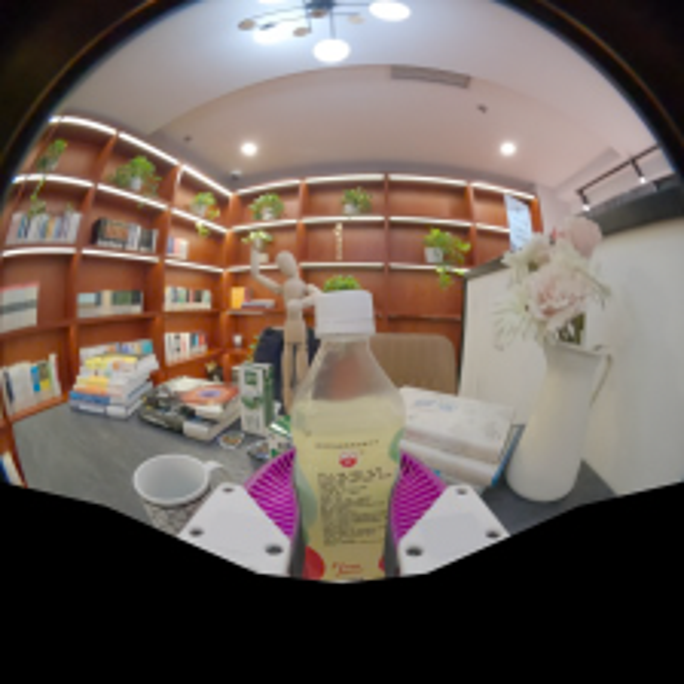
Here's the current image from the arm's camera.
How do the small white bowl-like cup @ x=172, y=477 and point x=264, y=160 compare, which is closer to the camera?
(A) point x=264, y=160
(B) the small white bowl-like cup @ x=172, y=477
(B) the small white bowl-like cup @ x=172, y=477
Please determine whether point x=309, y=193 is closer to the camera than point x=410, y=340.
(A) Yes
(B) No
(B) No
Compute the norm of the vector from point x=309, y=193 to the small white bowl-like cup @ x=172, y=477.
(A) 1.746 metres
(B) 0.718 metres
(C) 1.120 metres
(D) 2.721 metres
(D) 2.721 metres
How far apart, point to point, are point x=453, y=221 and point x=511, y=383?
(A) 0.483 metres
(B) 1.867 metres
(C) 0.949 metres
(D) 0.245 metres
(B) 1.867 metres
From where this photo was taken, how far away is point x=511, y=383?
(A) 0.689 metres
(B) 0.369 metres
(A) 0.689 metres
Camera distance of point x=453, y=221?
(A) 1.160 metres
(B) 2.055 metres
(B) 2.055 metres
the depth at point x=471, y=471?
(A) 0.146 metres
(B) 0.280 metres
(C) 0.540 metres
(B) 0.280 metres
